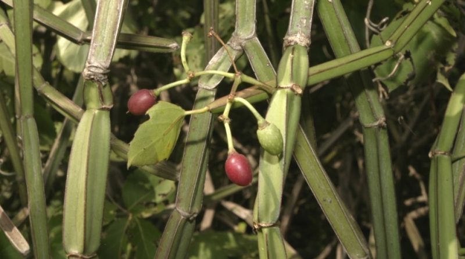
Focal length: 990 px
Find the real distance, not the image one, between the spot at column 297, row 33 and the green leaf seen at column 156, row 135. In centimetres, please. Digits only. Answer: 5.2
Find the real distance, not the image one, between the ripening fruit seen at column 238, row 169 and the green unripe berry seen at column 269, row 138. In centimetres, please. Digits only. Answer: 1.3
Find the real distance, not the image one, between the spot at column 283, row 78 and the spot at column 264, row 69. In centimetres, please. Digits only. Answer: 2.5
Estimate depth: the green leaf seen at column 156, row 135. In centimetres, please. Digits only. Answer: 27.6
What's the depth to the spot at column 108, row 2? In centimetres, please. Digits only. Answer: 28.2
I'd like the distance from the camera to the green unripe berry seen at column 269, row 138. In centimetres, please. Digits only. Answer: 26.3
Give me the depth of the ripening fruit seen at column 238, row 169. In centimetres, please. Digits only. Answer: 26.9
